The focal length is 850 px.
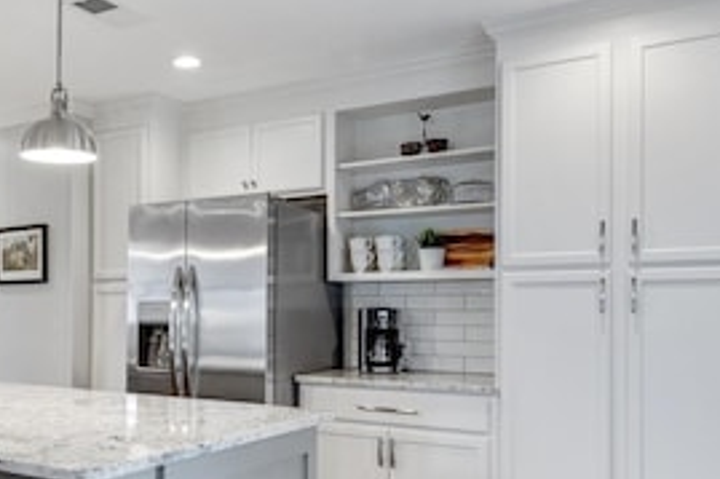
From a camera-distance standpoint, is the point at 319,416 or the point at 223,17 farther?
the point at 223,17

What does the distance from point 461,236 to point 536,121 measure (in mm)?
740

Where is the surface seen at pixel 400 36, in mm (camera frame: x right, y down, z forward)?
(147, -892, 4023)

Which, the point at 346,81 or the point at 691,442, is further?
the point at 346,81

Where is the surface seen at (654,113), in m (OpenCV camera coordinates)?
(1.08, -0.46, 3.61)

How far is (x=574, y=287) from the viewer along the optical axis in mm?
3665

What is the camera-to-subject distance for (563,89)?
3772mm

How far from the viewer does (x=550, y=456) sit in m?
3.63

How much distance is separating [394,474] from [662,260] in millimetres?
1414

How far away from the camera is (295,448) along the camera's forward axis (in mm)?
2476

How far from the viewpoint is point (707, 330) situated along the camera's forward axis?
345 cm

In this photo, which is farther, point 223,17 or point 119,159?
point 119,159

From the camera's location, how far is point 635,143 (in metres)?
3.62

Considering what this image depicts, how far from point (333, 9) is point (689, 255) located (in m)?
1.66

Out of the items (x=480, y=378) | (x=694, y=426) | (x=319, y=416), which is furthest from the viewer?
(x=480, y=378)

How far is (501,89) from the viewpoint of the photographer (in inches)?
153

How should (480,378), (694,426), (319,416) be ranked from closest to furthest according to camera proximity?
(319,416) → (694,426) → (480,378)

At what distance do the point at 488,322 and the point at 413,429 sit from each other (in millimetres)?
762

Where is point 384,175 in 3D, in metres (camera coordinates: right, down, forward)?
(0.10, -0.33, 4.71)

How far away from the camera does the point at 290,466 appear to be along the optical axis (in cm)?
246

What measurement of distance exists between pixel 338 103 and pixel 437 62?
0.53 meters

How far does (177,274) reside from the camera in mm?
4299

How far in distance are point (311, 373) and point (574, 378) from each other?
4.17 feet
